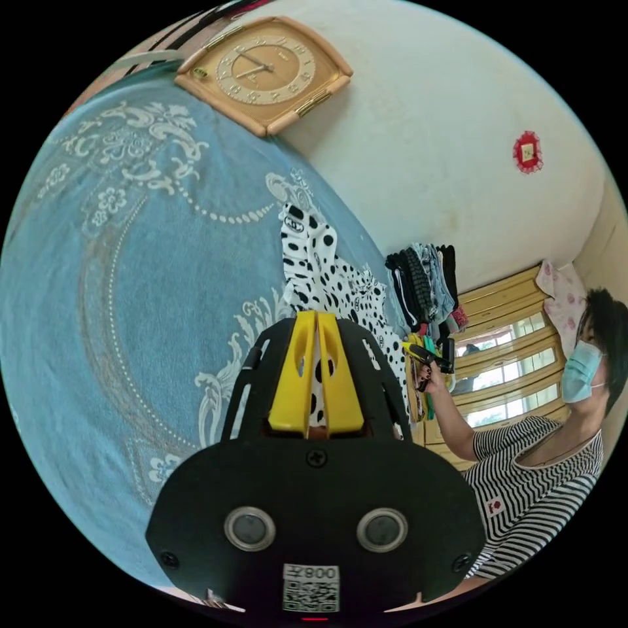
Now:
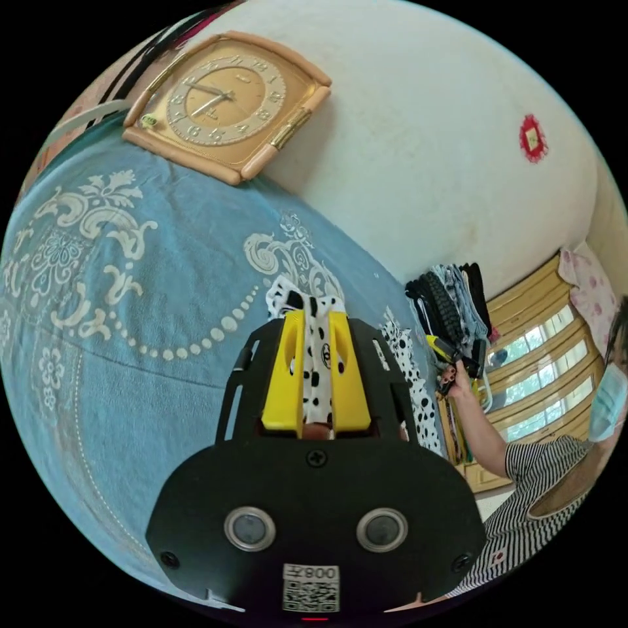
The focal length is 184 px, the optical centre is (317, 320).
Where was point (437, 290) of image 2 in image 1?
[413, 264]
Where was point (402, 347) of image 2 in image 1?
[377, 293]
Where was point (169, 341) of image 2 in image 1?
[215, 209]
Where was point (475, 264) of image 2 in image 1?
[451, 247]
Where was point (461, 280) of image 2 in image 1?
[436, 258]
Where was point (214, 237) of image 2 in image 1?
[246, 165]
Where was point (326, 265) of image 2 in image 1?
[321, 211]
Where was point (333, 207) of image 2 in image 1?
[333, 173]
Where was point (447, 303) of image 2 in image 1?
[421, 276]
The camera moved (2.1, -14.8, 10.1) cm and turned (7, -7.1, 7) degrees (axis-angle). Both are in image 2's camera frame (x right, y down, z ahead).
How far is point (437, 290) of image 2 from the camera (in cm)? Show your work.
Match in image 1: (413, 264)
Lens distortion: too large to triangulate
Depth by eye ≈ 90.8 cm
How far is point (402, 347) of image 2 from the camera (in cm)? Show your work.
Match in image 1: (377, 293)
Lens distortion: too large to triangulate
Depth by eye ≈ 58.6 cm
